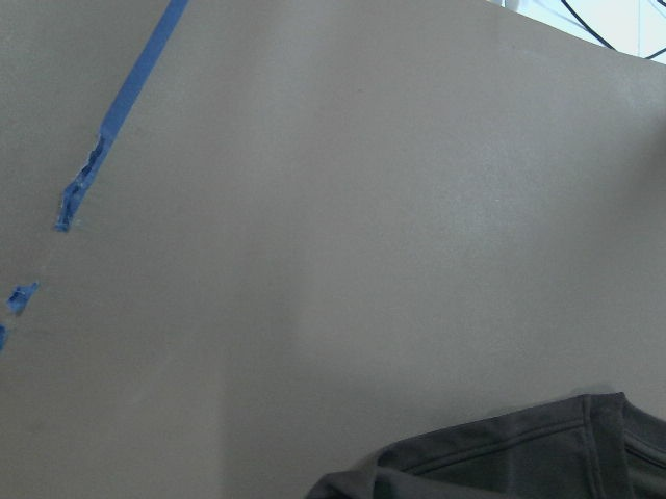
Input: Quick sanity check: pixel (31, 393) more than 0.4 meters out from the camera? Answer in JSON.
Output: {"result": false}
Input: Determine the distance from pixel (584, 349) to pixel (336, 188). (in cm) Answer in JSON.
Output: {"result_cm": 16.6}
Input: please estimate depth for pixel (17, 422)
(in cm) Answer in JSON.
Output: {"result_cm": 20.4}
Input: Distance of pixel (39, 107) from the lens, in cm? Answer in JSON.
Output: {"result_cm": 25.3}
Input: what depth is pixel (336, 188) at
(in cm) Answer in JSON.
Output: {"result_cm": 27.3}
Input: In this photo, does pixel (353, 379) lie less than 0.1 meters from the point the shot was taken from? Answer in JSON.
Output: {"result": false}
